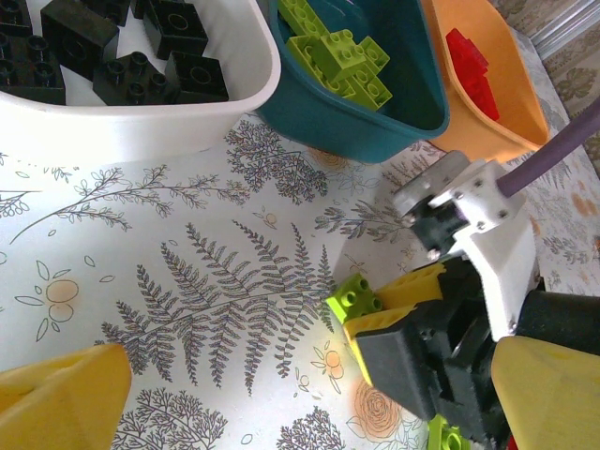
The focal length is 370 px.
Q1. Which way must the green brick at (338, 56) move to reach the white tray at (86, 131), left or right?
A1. left

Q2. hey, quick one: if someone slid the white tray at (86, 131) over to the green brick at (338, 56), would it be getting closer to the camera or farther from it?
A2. farther

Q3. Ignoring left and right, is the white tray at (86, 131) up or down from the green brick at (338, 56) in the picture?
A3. down

